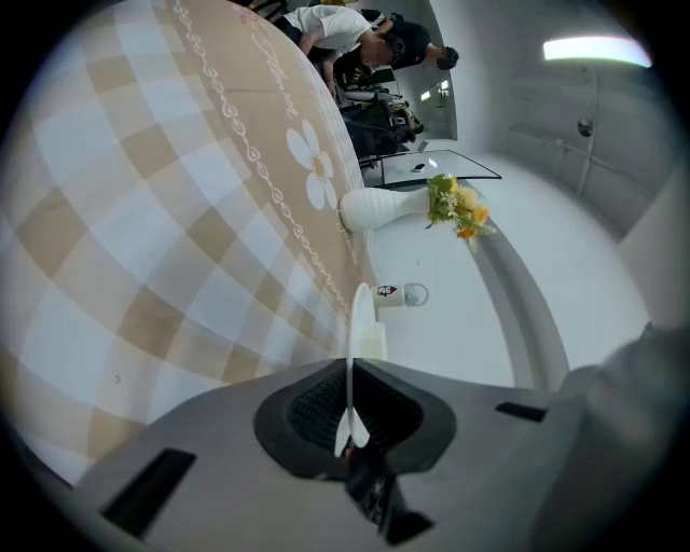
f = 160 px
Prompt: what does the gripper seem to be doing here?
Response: holding a thin white item over a table

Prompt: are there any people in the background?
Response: yes, near the top

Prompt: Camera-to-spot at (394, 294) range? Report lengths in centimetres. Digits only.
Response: 56.4

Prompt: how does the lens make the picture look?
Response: strongly curved, with dark corners

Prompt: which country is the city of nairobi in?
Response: nairobi is in kenya.

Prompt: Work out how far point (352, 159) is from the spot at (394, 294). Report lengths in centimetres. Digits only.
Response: 54.7

